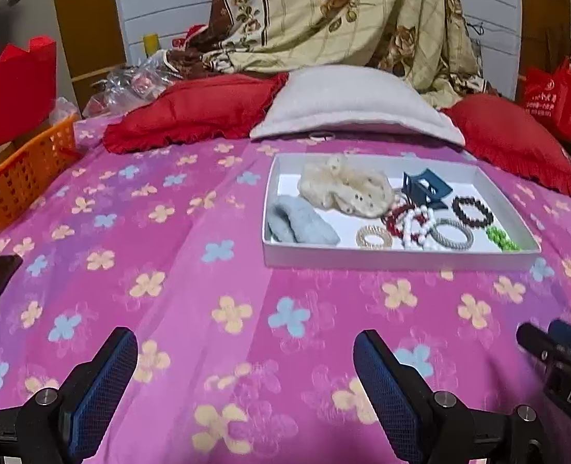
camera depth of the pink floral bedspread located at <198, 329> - 0.263m.
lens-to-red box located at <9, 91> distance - 0.345m.
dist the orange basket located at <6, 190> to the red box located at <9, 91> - 0.174m.
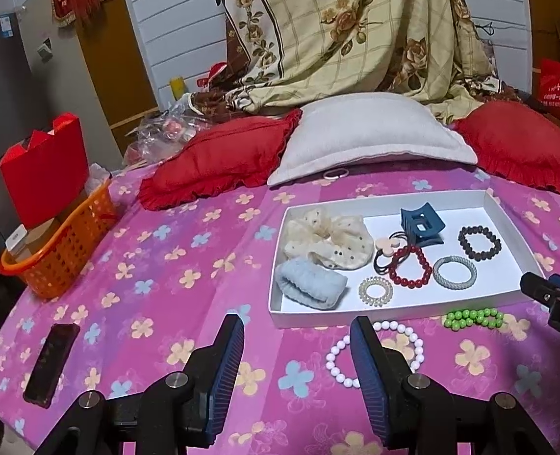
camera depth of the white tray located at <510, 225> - 0.339m.
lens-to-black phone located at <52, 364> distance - 0.343m.
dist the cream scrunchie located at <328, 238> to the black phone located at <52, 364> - 0.479m.
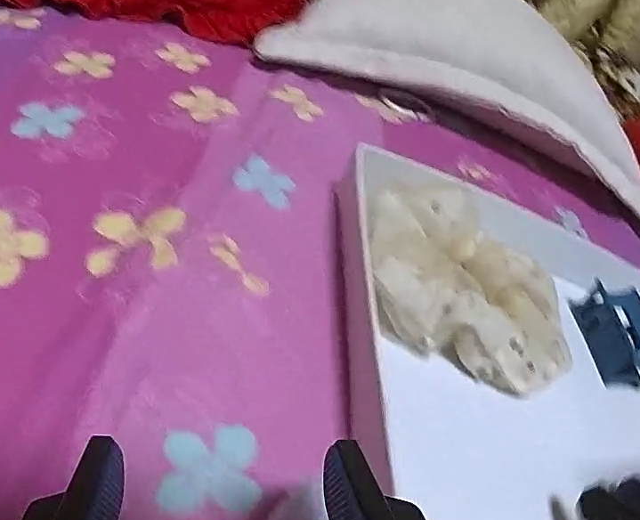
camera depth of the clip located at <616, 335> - 0.302m.
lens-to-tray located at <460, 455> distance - 0.217m.
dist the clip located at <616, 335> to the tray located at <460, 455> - 0.155m.
